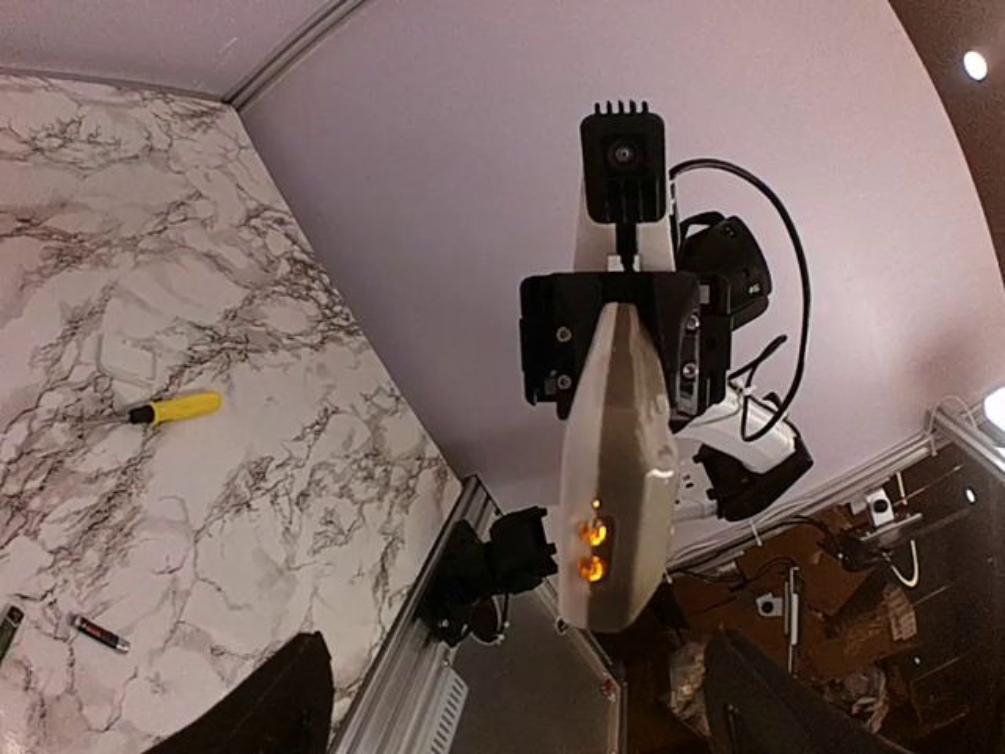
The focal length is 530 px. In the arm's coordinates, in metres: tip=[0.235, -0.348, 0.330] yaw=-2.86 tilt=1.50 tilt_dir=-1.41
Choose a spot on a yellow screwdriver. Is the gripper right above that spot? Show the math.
Yellow screwdriver: pixel (200, 404)
Spot straight below the gripper: (59, 732)
Offset right in the image ≈ -0.039 m (measured in the arm's xy plane; from this camera angle, the point appears right of the landing spot)
Offset up in the image ≈ 0.287 m
Image right, in the arm's axes = (cos(yaw), sin(yaw)) = (cos(-2.86), sin(-2.86)) = (-0.961, -0.278)
Image up, in the arm's axes = (-sin(yaw), cos(yaw)) = (0.278, -0.961)
Move = offset right * image right + offset up * image up = -0.039 * (-0.961, -0.278) + 0.287 * (0.278, -0.961) = (0.117, -0.265) m
Goal = tip + move = (0.235, -0.348) + (0.117, -0.265) = (0.352, -0.613) m
Length of the move = sqrt(0.117^2 + (-0.265)^2) = 0.290 m
Lined up (within 0.02 m)? 0.290 >= 0.02, so no
